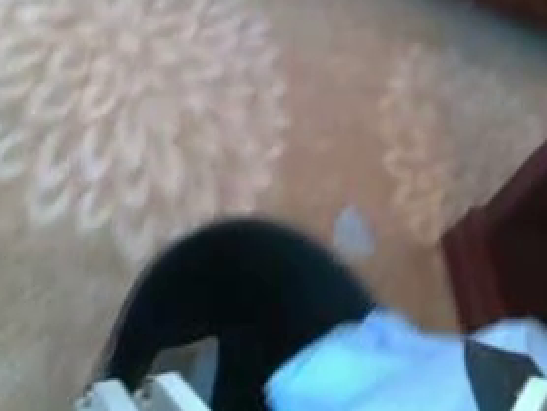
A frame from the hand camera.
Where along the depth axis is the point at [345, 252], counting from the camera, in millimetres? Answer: 831 mm
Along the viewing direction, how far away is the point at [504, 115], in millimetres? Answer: 1132 mm
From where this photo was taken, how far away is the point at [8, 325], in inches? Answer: 24.0 in
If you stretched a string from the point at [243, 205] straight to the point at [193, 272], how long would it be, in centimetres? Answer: 33.1 cm
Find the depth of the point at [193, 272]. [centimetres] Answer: 45.6 cm
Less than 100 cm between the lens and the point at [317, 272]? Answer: yes
